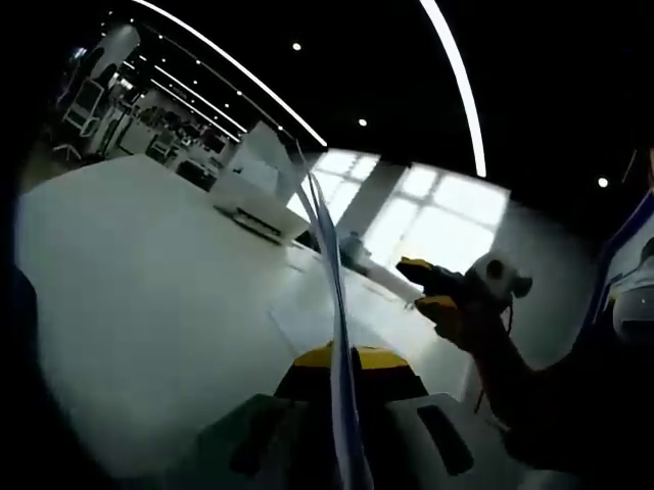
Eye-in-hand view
| the point at <406, 321> minus the point at <205, 281> depth | 70 cm. |
| d(the point at <205, 281>, the point at <356, 236>) | 256 cm. |
| nearest pick (the point at <356, 236>, the point at <414, 165>) | The point at <356, 236>. |
| depth offset the point at <282, 124> relative to the point at <277, 363> | 458 cm. |
| the point at <476, 136> camera distance | 175 cm. |
| the point at <476, 136> to the point at <414, 165> dist | 161 cm. |
